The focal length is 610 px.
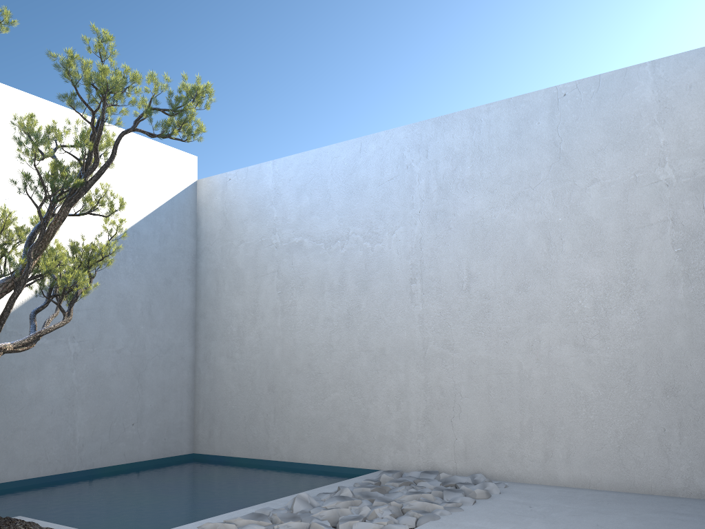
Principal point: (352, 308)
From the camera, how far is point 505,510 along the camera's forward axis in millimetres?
3370

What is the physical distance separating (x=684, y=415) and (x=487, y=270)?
1576 millimetres

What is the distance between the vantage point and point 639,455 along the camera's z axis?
3.80m

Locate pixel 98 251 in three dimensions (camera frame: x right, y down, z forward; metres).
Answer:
(-1.42, -0.32, 3.39)

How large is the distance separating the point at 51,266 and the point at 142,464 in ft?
9.87

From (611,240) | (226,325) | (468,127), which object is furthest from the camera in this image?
(226,325)

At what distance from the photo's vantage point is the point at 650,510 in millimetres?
3342

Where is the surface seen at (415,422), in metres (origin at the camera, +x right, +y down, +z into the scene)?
(0.48, 0.87, 4.67)

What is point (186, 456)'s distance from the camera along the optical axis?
5.90 metres

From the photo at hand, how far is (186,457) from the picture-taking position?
19.3 ft

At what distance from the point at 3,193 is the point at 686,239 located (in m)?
4.79

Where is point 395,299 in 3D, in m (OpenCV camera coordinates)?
(0.34, -0.08, 4.85)

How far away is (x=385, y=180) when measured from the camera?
499 centimetres

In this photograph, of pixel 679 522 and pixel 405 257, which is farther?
pixel 405 257

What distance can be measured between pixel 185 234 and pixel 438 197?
2707mm

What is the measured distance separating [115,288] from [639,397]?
4.25m

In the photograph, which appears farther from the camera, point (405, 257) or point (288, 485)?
point (405, 257)

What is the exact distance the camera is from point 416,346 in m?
4.71

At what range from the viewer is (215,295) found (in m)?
5.98

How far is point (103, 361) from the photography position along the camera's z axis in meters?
5.22

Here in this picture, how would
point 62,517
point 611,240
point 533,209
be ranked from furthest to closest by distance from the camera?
1. point 533,209
2. point 611,240
3. point 62,517

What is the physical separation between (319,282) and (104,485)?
7.62ft

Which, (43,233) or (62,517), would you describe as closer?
(43,233)
